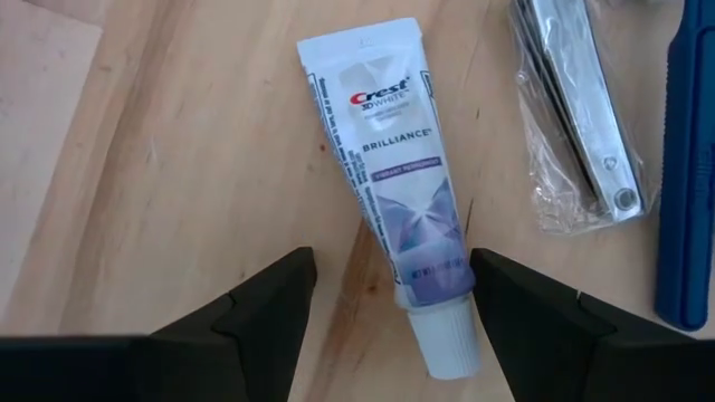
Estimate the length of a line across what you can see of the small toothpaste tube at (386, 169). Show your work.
True size ≈ 10.1 cm
Edge pixels: (356, 28), (432, 375)
Size in the image = √((432 − 356)² + (375 − 28)²) = 355 px
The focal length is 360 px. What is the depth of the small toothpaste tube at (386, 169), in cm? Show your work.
Depth = focal length × true size ÷ size in the image = 360 × 10.1 ÷ 355 = 10.2 cm
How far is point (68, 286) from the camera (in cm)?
10.8
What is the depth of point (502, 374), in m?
0.11
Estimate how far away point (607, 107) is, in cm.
10.2
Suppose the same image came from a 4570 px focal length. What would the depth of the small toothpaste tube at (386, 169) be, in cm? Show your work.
Depth = focal length × true size ÷ size in the image = 4570 × 10.1 ÷ 355 = 130.0 cm
